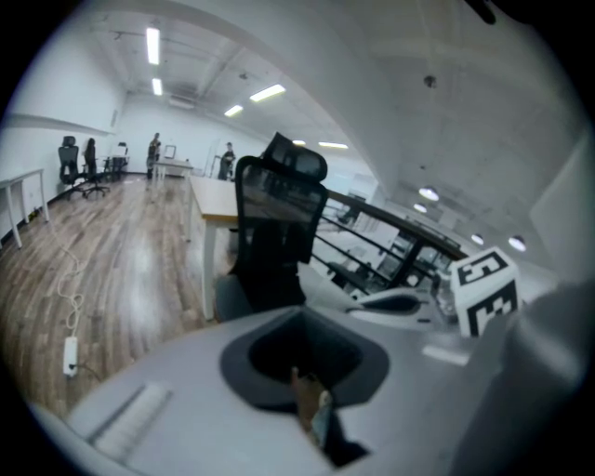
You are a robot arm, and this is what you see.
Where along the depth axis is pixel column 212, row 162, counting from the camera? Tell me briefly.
Looking through the camera, pixel column 212, row 162 is about 408.9 cm away.
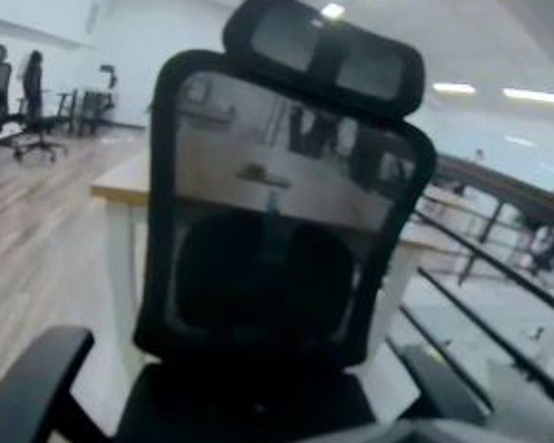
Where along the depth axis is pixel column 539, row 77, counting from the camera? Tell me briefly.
Looking through the camera, pixel column 539, row 77 is about 291.3 cm away.
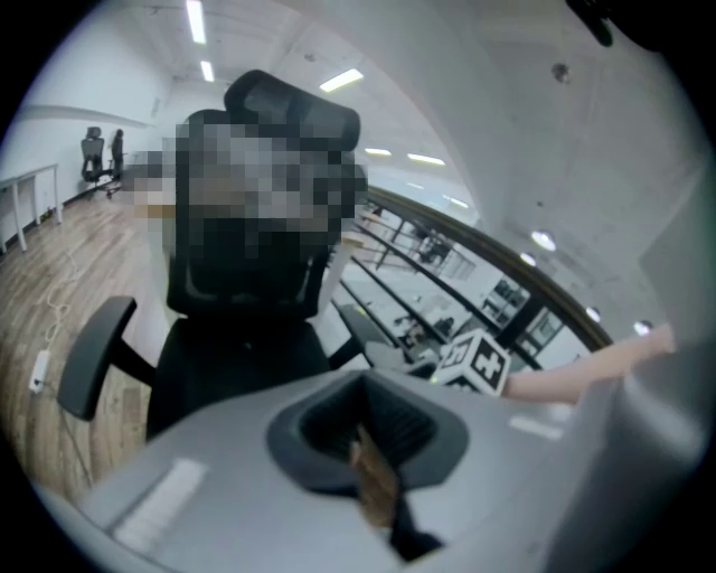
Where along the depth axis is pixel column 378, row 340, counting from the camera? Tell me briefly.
Looking through the camera, pixel column 378, row 340 is about 40.4 cm away.
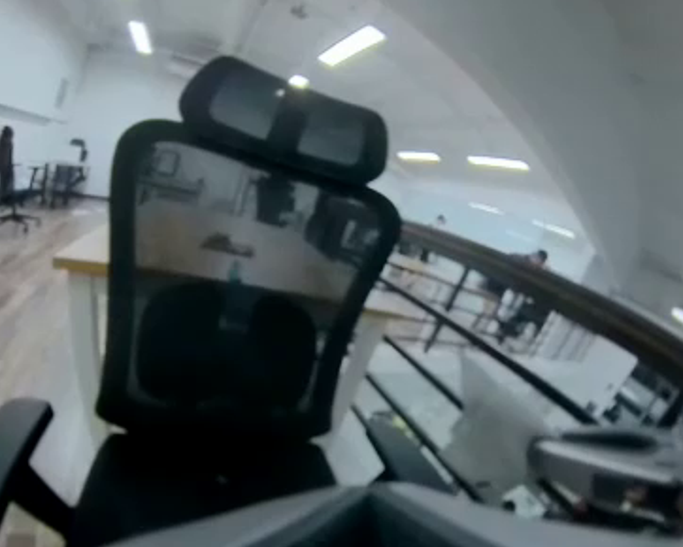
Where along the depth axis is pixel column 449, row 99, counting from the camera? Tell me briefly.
Looking through the camera, pixel column 449, row 99 is about 368.5 cm away.
